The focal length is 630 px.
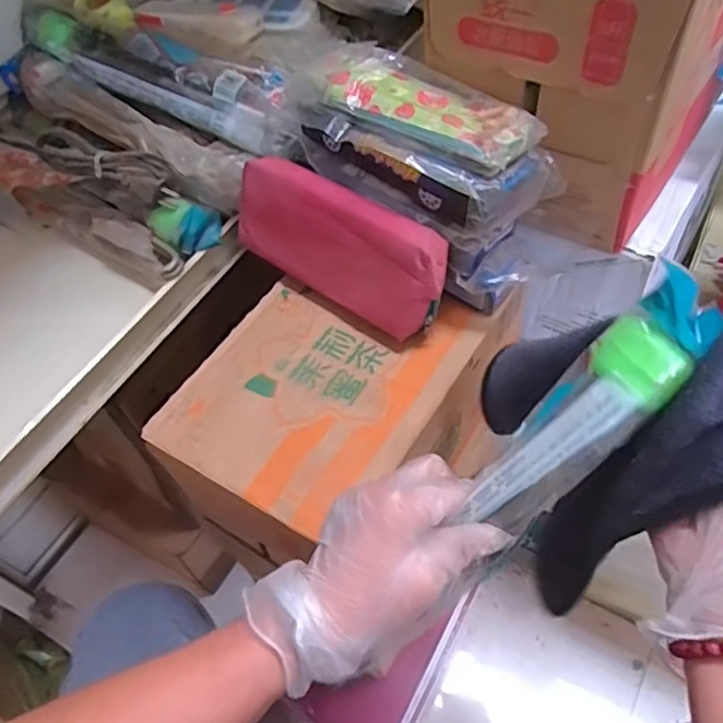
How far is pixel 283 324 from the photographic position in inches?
21.46

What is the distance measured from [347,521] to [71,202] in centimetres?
44.2

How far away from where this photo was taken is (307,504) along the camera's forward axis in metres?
0.441

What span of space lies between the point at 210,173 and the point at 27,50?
12.16 inches

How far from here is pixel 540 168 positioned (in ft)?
1.529

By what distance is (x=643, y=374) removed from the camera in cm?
30.7

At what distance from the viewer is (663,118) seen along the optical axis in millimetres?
443

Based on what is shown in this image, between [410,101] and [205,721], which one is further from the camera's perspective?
[410,101]

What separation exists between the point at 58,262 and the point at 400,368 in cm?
34.9

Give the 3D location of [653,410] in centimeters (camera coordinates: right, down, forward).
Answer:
(14.5, 2.4, 31.4)

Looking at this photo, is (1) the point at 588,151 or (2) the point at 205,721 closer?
(2) the point at 205,721

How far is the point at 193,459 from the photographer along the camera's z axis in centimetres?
46.9

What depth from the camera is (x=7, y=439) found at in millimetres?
464

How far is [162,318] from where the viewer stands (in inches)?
22.31

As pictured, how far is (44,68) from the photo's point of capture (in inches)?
25.44

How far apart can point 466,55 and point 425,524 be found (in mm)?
351

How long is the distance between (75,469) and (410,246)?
0.637 meters

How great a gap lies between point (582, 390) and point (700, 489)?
0.070 metres

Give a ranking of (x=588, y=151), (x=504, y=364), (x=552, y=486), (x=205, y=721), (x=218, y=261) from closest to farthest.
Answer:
(x=205, y=721) → (x=552, y=486) → (x=504, y=364) → (x=588, y=151) → (x=218, y=261)

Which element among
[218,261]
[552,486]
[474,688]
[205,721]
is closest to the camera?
[205,721]

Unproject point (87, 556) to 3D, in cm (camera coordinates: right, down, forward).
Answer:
(-44.7, 31.9, 103.2)

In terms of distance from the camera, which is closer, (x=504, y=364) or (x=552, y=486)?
(x=552, y=486)

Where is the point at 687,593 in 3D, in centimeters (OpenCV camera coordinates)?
(15.3, 10.9, 29.6)
